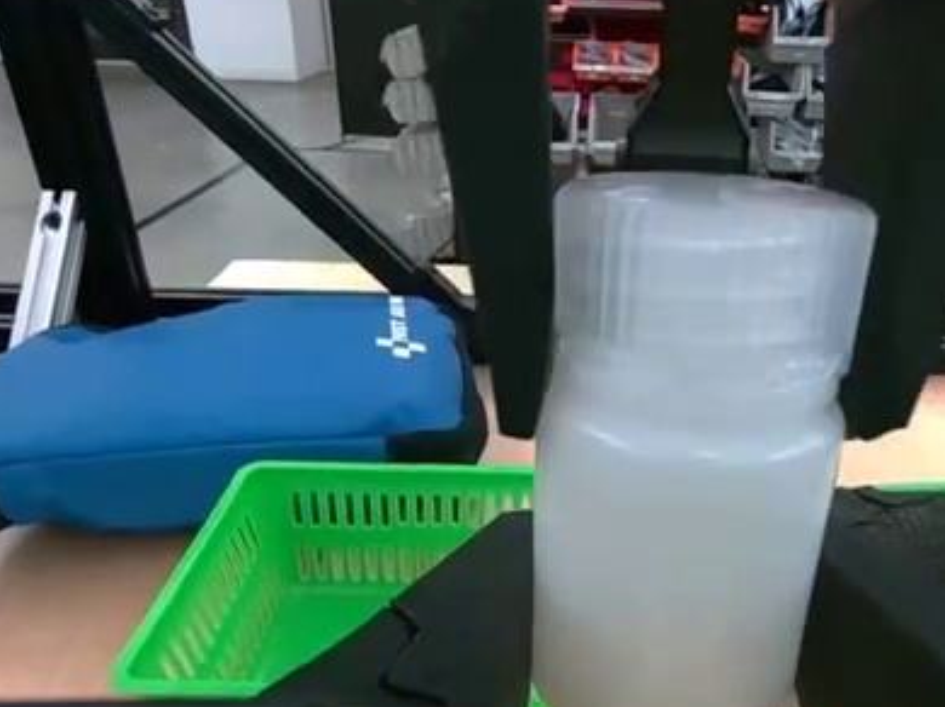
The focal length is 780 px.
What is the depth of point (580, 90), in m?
2.096
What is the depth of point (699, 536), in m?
0.075
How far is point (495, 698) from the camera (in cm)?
7.5
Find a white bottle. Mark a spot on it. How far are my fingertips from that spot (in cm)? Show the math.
Where the fingertips would meet: at (652, 539), depth ~ 10.9 cm
White bottle: at (708, 260), depth ~ 6.6 cm
Ahead = object depth - fingertip depth = 6.6 - 10.9 = -4.3 cm
Right of the fingertips ~ 0.1 cm
Down from the fingertips ~ -3.1 cm
Straight-line distance = sqrt(ahead**2 + right**2 + down**2) = sqrt((-4.3)**2 + 0.1**2 + (-3.1)**2) = 5.3 cm
